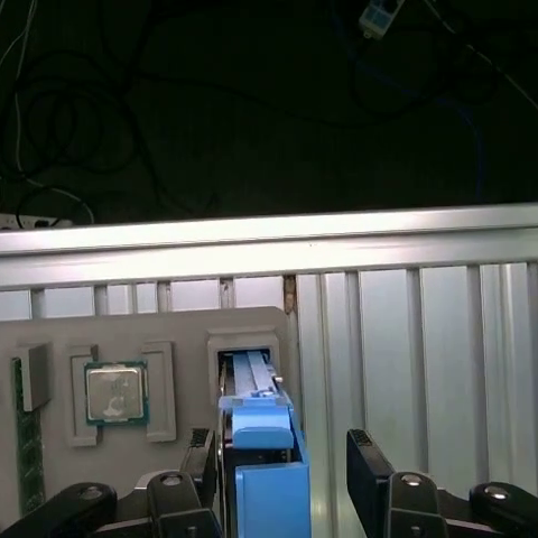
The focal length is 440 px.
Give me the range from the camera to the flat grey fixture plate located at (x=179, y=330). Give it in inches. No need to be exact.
11 inches

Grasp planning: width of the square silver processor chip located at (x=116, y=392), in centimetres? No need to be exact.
4 centimetres

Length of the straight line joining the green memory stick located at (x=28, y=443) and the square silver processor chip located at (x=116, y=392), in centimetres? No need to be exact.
6 centimetres

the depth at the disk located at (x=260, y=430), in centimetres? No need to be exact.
13 centimetres

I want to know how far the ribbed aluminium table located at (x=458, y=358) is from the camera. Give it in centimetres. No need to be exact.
29 centimetres

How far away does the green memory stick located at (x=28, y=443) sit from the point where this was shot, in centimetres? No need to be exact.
25 centimetres

